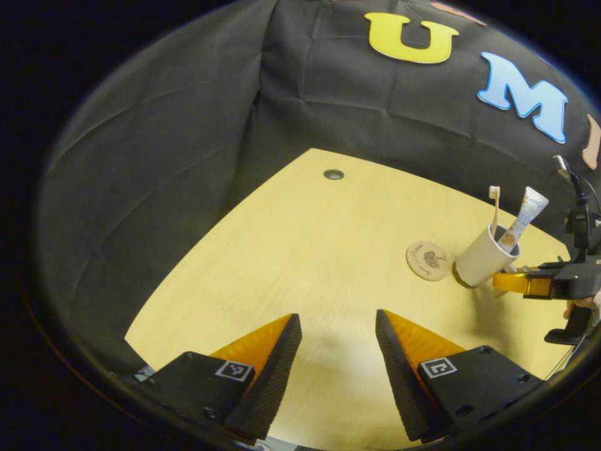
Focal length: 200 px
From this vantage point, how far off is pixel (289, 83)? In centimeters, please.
59.5 cm.
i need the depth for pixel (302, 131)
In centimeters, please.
72.7 cm.
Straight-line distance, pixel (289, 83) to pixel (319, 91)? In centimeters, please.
14.1 cm.
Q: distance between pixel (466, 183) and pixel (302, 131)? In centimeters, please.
66.4 cm.
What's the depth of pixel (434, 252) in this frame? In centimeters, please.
32.5 cm.
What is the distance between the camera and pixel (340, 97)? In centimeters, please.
55.2 cm.
